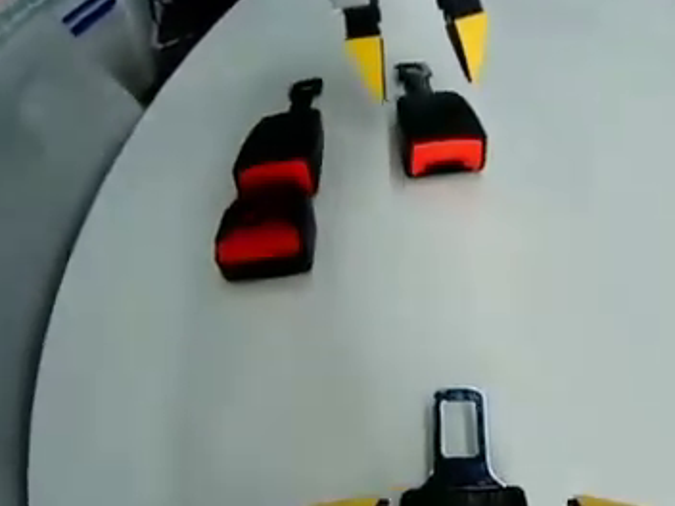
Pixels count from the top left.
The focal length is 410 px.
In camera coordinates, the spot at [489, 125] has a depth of 27.1 centimetres.
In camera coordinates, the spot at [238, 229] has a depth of 20.5 centimetres.
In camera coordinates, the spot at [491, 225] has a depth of 21.4 centimetres.
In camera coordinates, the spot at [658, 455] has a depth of 12.0 centimetres.
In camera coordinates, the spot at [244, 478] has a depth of 15.7 centimetres.
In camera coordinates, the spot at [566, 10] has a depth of 44.4 centimetres.
